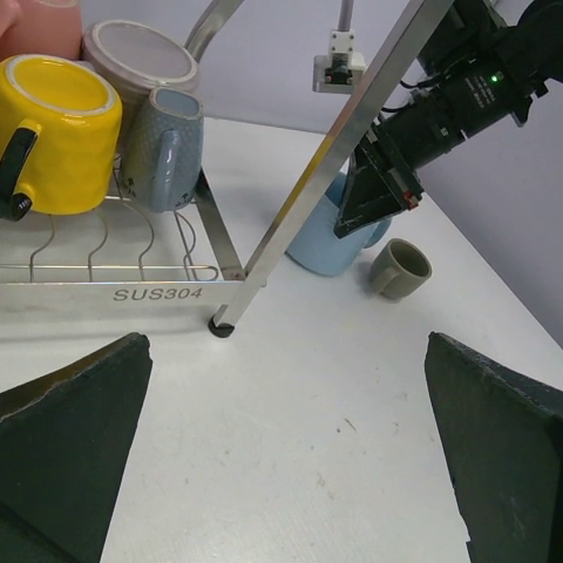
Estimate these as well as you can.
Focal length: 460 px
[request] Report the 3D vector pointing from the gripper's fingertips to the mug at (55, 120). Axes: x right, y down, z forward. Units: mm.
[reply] (-153, -127, 150)
